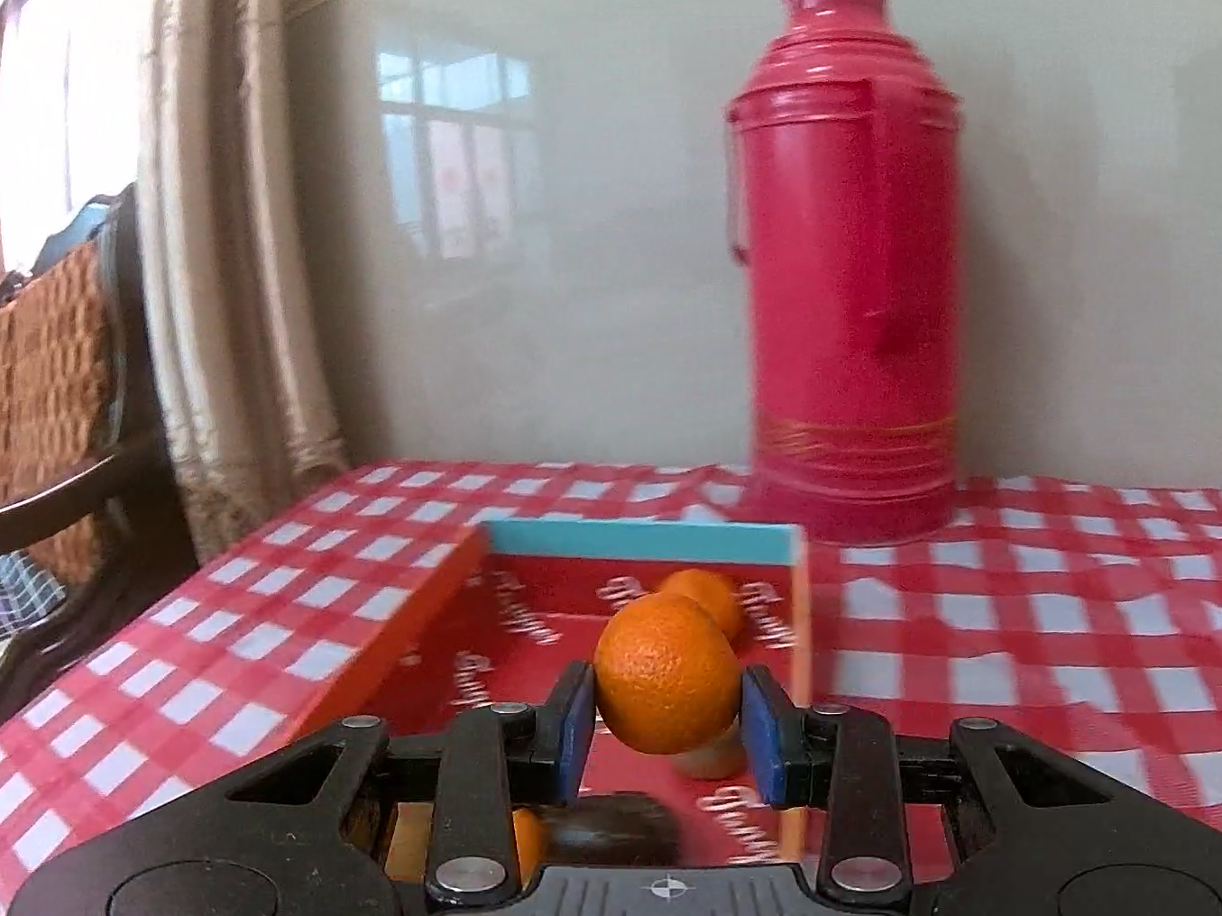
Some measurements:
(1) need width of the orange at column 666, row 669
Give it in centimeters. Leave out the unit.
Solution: 3
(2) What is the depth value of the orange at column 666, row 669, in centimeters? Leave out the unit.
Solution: 13
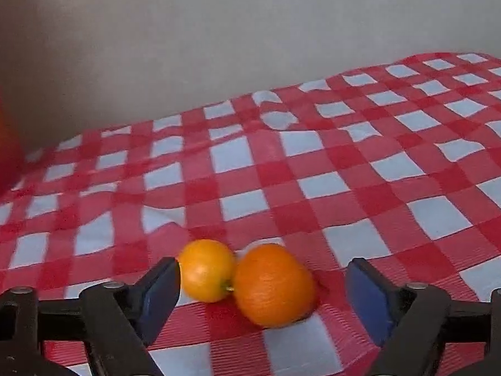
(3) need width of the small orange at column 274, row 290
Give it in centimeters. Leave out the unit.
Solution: 4
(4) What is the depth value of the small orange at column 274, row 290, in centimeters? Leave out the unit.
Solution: 17
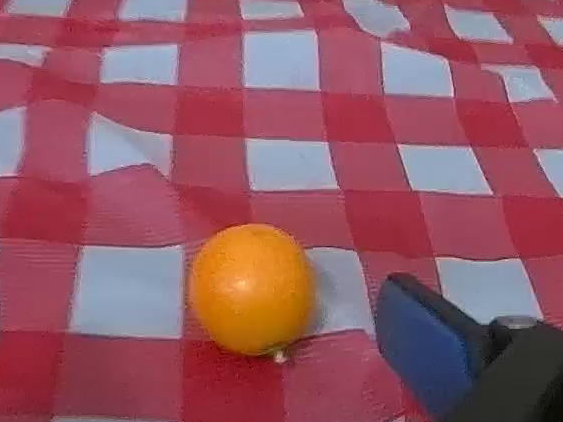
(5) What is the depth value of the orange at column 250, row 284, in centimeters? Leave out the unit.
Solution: 17
